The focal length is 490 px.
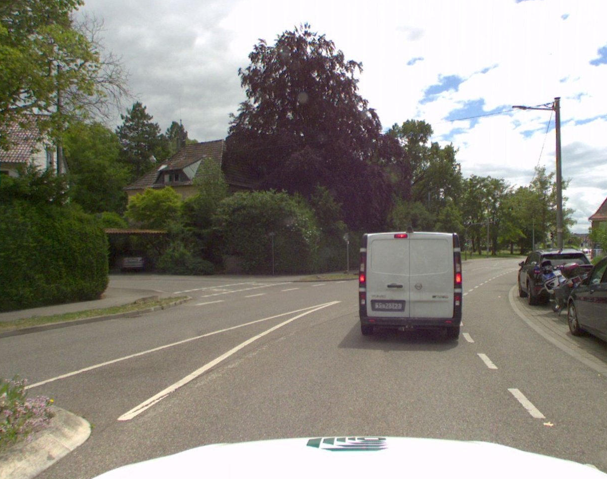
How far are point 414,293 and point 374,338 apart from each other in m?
1.15

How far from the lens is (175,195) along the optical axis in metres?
35.7

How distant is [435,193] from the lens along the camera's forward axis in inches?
2492

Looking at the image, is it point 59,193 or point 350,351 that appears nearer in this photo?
point 350,351

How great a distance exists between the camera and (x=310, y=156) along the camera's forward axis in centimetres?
3820

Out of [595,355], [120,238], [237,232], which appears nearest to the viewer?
[595,355]

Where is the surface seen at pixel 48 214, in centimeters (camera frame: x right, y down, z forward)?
(-813, -80, 1638)

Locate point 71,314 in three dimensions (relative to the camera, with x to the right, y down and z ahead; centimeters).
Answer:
(-624, 203, 1369)

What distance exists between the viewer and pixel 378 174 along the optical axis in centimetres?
3903

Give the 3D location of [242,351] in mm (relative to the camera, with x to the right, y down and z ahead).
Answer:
(-917, 1731, 7599)

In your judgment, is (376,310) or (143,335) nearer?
(376,310)

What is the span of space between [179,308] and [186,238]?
72.6ft

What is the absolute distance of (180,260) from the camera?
106 ft

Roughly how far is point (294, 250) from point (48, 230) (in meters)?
18.7

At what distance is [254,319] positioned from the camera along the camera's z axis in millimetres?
11266

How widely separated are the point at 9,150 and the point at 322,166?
95.5 ft

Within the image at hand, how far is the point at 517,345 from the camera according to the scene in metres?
7.79

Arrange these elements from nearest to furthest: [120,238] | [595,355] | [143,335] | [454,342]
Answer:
[595,355] < [454,342] < [143,335] < [120,238]

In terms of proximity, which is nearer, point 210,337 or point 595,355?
point 595,355

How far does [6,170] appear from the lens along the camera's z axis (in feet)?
111

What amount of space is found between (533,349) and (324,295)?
416 inches

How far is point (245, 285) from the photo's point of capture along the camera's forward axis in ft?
82.5

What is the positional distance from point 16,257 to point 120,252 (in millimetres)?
21655
